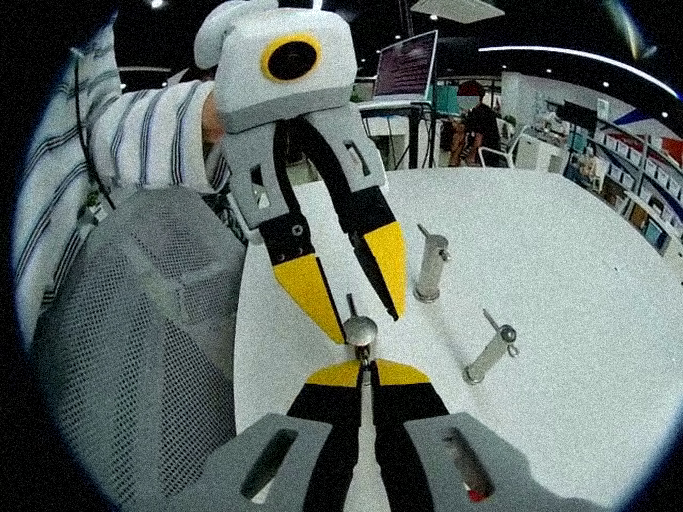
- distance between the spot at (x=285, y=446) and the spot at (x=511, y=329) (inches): 5
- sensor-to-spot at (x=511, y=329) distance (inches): 4
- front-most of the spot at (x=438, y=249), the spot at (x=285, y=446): spot at (x=285, y=446)
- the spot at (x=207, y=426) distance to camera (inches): 5
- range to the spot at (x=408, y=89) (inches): 20
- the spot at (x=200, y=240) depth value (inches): 9
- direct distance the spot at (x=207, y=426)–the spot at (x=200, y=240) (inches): 8
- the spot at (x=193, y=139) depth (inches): 4
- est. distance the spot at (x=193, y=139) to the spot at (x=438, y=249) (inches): 8
